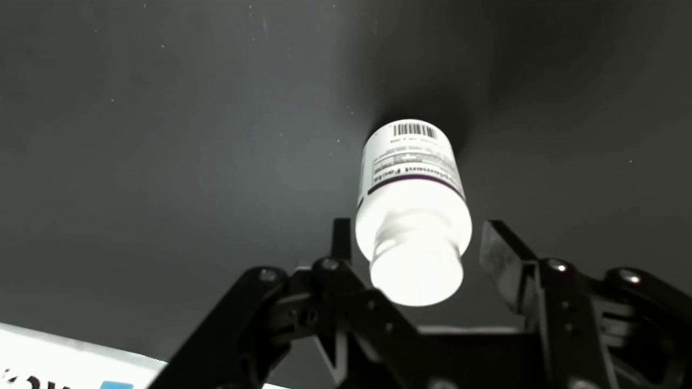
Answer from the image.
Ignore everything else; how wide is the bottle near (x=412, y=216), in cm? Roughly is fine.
It's about 5 centimeters across.
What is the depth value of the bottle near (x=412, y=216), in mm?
It's about 165 millimeters away.
